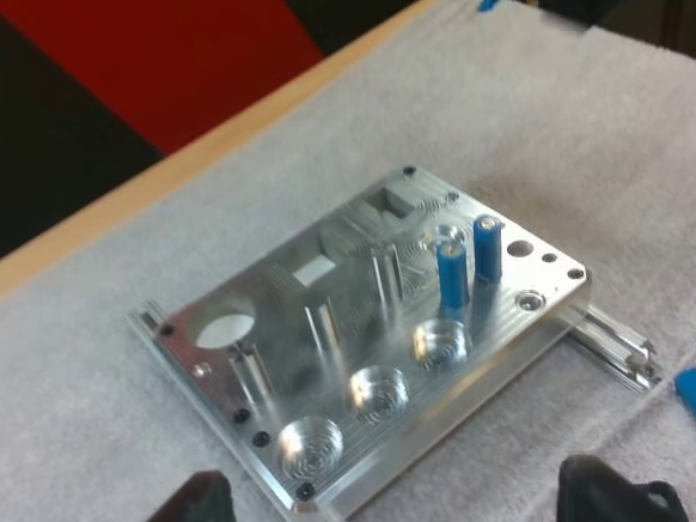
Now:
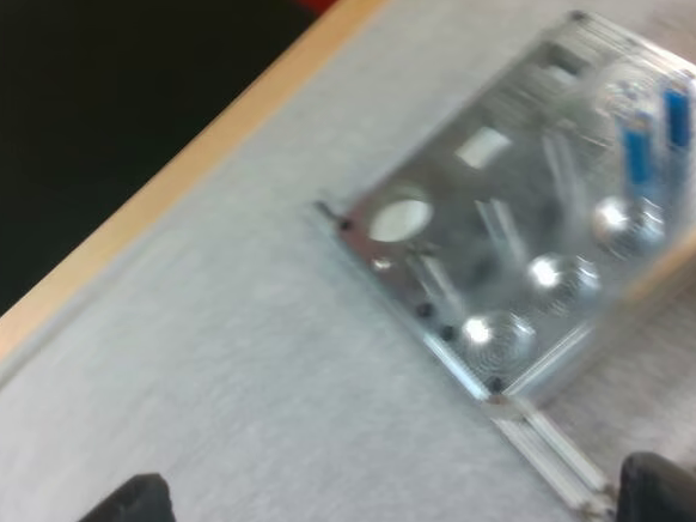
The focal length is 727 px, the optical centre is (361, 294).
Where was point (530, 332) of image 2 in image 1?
[345, 440]
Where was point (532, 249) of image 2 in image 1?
[352, 362]
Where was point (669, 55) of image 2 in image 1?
[480, 206]
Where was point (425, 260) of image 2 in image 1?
[247, 360]
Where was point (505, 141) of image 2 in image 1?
[336, 266]
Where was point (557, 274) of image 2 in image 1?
[376, 386]
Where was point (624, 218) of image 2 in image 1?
[439, 338]
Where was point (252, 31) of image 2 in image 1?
[101, 171]
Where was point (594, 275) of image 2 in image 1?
[410, 388]
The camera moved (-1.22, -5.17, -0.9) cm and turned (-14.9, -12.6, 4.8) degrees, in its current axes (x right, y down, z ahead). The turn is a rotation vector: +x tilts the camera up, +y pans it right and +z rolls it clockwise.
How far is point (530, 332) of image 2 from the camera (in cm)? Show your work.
In image 1: (345, 440)
Lens distortion: small
Corrected for the turn = (345, 440) rotated by (14.9, 12.6, -4.8) degrees = (511, 243)
Parallax in y = 243 - 332 = -89 px
Pixels from centre = 243 - 294 = -51 px
Depth = (focal length × move down - pixels from centre × move ahead) / parallax = (727 × (-5.17) - (-51) × (-0.9)) / (-89) = (-3758.59 - 45.9) / (-89) = -3804.49 / (-89) = 42.7 cm
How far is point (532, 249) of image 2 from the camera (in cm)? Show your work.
In image 1: (352, 362)
Lens distortion: small
Corrected for the turn = (352, 362) rotated by (14.9, 12.6, -4.8) degrees = (513, 164)
Parallax in y = 164 - 249 = -85 px
Pixels from centre = 164 - 294 = -130 px
Depth = (focal length × move down - pixels from centre × move ahead) / parallax = (727 × (-5.17) - (-130) × (-0.9)) / (-85) = (-3758.59 - 117) / (-85) = -3875.59 / (-85) = 45.6 cm
